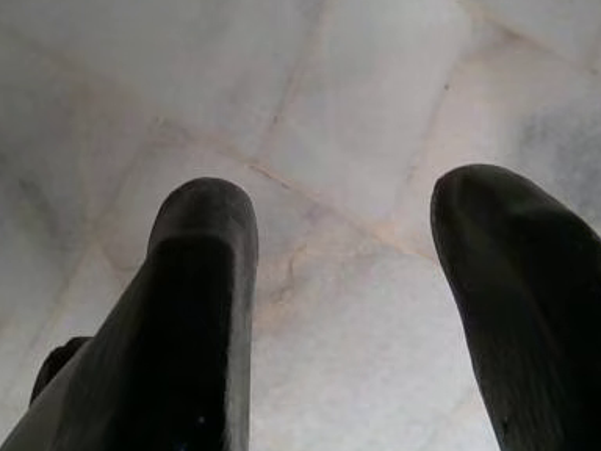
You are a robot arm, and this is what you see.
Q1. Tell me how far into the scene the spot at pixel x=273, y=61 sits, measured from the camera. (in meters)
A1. approximately 0.640 meters

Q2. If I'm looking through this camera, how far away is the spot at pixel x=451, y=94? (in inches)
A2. approximately 25.7 inches

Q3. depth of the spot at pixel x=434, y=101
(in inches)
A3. approximately 25.7 inches

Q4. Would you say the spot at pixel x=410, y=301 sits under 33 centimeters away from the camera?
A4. no

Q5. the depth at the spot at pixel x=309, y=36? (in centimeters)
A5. approximately 64.1 centimeters

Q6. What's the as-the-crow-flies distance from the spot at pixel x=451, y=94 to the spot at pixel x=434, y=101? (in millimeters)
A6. approximately 19 millimeters

